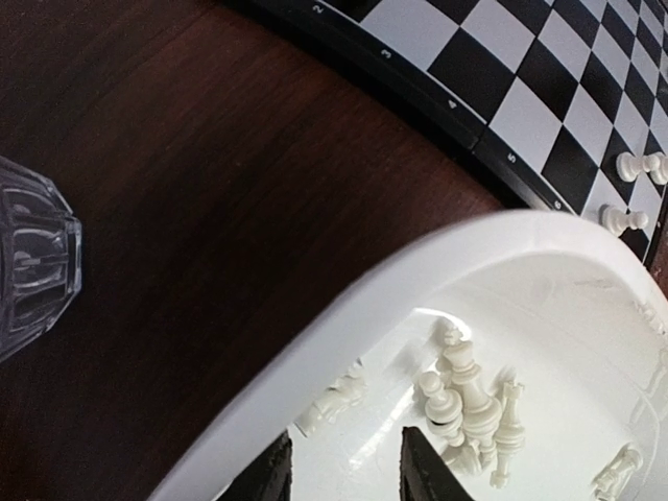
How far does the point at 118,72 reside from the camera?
0.365 feet

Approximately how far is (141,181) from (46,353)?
8.8 centimetres

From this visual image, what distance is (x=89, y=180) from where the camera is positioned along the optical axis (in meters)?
0.113

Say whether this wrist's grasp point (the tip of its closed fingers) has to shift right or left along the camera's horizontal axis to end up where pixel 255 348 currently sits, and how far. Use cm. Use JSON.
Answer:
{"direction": "left", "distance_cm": 3.5}

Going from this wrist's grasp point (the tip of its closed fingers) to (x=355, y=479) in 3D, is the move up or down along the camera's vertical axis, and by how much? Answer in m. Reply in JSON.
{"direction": "down", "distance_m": 0.045}

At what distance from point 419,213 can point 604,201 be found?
10.1 centimetres

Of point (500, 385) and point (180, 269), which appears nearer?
point (180, 269)

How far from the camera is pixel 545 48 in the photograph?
0.130m

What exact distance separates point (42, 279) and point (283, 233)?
8.9 centimetres

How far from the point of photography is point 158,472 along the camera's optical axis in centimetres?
12.4

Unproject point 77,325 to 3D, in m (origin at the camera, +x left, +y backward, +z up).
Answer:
(0.109, -0.114, -0.027)

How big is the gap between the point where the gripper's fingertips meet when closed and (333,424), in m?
0.043

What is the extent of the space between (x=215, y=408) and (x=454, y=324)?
0.104 m

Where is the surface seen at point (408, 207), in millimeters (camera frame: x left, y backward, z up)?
(-26, -138, 21)

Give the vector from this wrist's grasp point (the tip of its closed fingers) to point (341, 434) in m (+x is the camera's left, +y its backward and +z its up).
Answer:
(0.002, -0.041, -0.019)

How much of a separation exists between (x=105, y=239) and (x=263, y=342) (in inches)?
2.95

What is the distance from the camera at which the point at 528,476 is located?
158 mm

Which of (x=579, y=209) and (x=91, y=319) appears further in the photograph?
(x=579, y=209)

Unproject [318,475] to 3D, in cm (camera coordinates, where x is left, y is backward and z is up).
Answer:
(1.1, -13.4, -9.3)

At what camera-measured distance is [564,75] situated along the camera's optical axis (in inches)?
5.23

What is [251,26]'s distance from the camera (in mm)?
121

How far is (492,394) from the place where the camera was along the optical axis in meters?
0.145

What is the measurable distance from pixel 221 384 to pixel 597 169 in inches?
7.78

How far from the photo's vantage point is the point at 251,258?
12.7cm
